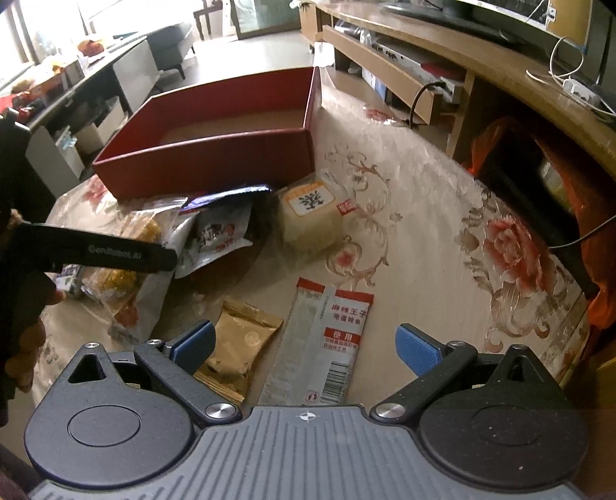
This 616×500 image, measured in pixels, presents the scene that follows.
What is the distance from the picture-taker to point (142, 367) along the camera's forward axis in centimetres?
7.1

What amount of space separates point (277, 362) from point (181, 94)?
406 mm

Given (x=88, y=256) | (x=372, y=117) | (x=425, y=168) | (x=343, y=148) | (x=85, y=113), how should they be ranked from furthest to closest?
1. (x=85, y=113)
2. (x=372, y=117)
3. (x=343, y=148)
4. (x=425, y=168)
5. (x=88, y=256)

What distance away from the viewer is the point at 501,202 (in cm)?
25.5

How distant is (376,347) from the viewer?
19.7 centimetres

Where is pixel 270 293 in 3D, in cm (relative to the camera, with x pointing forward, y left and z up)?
(23.0, 3.0, -2.8)

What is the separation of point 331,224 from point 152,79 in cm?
154.4

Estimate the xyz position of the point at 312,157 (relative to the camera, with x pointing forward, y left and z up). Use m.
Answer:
(0.260, -0.004, 0.096)

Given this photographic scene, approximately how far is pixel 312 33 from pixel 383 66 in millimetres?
1031

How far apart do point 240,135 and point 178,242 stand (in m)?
0.11

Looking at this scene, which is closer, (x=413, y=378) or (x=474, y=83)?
(x=413, y=378)

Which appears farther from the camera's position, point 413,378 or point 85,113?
point 85,113

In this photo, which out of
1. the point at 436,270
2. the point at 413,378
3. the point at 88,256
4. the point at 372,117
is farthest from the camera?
the point at 372,117

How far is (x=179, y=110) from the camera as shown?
1.245ft

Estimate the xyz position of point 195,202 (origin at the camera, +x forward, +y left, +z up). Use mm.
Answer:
(217, 91, 46)

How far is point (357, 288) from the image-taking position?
22.5cm

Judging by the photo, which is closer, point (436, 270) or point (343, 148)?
point (436, 270)

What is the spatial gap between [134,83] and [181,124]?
3.147ft

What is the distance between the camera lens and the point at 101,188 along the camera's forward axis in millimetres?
347

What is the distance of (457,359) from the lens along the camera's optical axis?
75 millimetres

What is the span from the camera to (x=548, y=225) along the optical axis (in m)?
0.29

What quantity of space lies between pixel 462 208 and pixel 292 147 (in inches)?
6.94

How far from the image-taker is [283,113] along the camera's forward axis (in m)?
0.38
